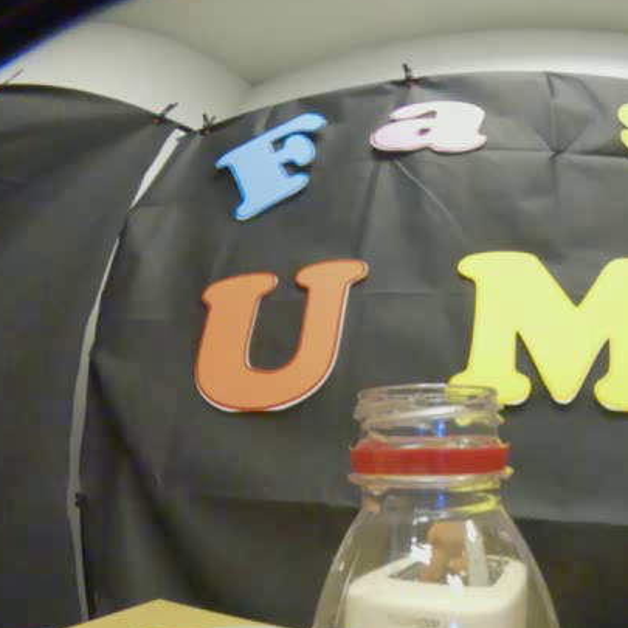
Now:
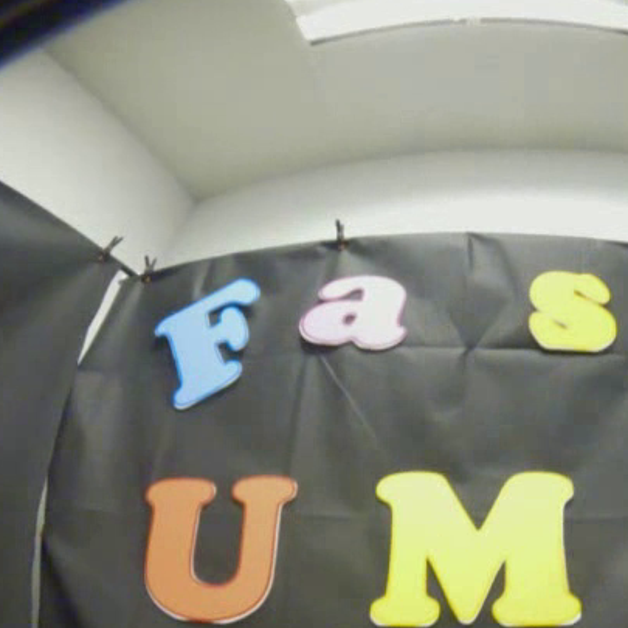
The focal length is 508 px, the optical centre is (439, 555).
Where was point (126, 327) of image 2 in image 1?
[184, 169]
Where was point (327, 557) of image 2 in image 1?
[400, 332]
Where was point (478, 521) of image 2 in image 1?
[576, 298]
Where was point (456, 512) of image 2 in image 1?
[550, 288]
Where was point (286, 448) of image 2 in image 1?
[356, 237]
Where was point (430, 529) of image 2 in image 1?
[520, 304]
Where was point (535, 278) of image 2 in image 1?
[623, 105]
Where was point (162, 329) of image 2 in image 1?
[222, 162]
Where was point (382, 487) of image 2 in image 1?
[464, 264]
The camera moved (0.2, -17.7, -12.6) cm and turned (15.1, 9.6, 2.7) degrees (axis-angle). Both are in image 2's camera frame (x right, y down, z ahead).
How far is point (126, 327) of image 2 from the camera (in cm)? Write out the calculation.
Same point in image 1: (184, 169)
Lens distortion: too large to triangulate
Estimated depth ≈ 103.5 cm
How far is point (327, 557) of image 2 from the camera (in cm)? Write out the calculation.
Same point in image 1: (400, 332)
Lens distortion: too large to triangulate
Estimated depth ≈ 85.7 cm
